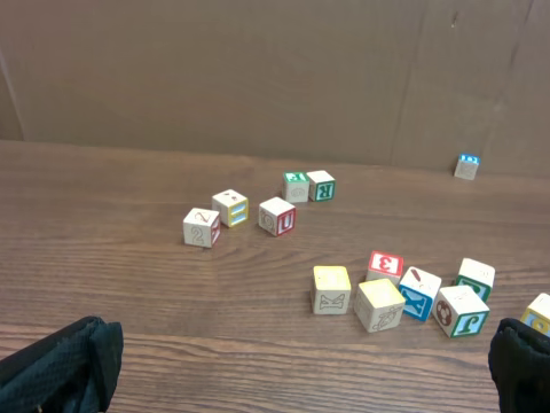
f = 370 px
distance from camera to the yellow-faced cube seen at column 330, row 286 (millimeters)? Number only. 316
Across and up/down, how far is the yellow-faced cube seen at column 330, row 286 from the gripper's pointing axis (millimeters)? 33 right / 127 down
